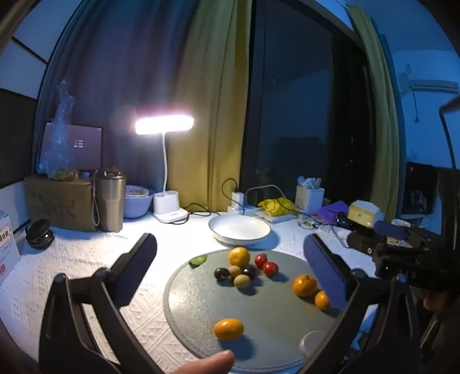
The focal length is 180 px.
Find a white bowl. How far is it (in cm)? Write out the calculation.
Location: (230, 229)
Endpoints: (209, 227), (269, 233)
Size in the image = sqrt((269 - 209)^2 + (233 - 227)^2) = 60 px
Physical size: about 17.0 cm
Depth = focal length * physical size / size in the image = 180 * 17.0 / 60 = 51.0 cm
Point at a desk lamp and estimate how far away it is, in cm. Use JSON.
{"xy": [168, 211], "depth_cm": 55.8}
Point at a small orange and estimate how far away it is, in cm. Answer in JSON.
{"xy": [304, 286], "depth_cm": 23.6}
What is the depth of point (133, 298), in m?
0.203
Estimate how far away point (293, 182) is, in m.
0.916
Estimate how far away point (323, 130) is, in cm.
97.9
